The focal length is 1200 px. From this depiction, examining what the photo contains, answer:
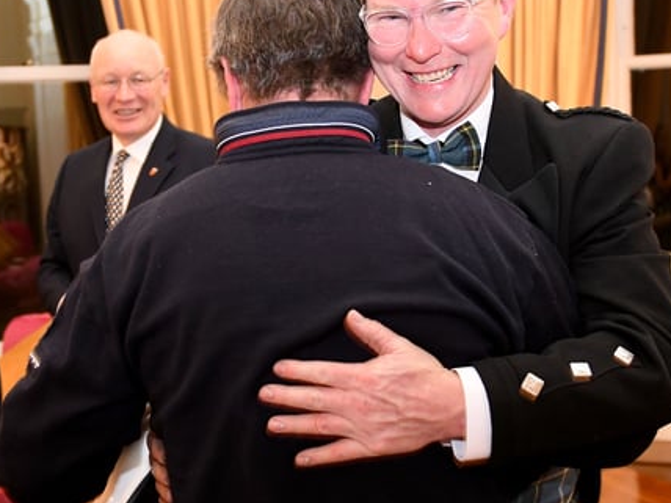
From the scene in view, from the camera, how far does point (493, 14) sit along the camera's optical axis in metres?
1.58

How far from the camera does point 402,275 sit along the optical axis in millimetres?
1292

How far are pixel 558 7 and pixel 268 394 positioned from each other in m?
3.80

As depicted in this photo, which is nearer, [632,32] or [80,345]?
[80,345]

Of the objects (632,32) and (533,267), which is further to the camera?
(632,32)

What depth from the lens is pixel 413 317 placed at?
4.30ft

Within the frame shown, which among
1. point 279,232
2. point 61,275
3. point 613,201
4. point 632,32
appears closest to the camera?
point 279,232

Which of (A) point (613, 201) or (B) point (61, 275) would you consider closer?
(A) point (613, 201)

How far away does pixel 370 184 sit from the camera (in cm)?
131

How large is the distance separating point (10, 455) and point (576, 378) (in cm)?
67

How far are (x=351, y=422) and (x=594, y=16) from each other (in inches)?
149

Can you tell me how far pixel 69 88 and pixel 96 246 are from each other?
2.61m

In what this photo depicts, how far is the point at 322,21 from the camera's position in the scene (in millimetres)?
1384

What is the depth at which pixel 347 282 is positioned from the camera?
1281 millimetres

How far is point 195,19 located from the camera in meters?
5.31

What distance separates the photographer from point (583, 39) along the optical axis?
4753 mm

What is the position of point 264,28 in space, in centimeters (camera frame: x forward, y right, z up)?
(137, -8, 26)

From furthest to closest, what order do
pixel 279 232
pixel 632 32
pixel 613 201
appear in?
pixel 632 32
pixel 613 201
pixel 279 232

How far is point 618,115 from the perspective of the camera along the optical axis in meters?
1.62

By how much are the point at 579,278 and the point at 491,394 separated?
241mm

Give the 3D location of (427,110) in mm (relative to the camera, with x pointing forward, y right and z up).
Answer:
(1610, 123, 190)

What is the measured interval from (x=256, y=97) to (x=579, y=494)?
2.42 ft

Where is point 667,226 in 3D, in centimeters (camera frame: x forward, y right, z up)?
(502, 138, 10)
